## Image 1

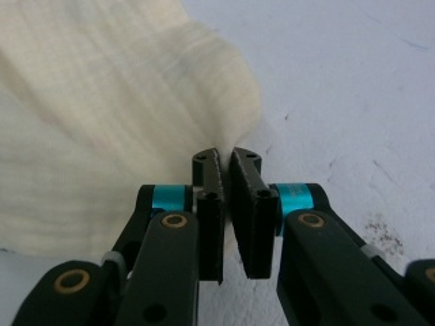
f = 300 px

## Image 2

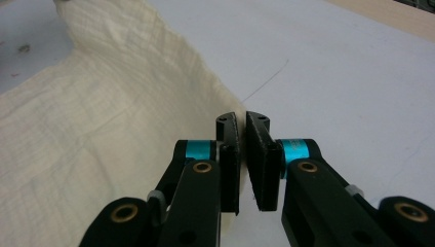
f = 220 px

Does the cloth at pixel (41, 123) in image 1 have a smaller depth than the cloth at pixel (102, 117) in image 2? Yes
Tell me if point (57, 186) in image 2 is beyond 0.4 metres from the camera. No
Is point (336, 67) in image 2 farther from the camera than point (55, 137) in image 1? Yes
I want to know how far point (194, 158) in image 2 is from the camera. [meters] 0.080 metres
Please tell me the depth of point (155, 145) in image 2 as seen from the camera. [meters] 0.202 metres
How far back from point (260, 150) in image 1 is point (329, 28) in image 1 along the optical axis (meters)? 0.026 metres
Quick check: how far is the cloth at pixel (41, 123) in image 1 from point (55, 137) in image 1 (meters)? 0.008 metres
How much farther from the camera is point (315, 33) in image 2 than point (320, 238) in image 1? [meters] 0.187 metres
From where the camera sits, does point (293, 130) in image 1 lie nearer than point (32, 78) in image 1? No
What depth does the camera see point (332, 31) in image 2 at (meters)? 0.250 metres
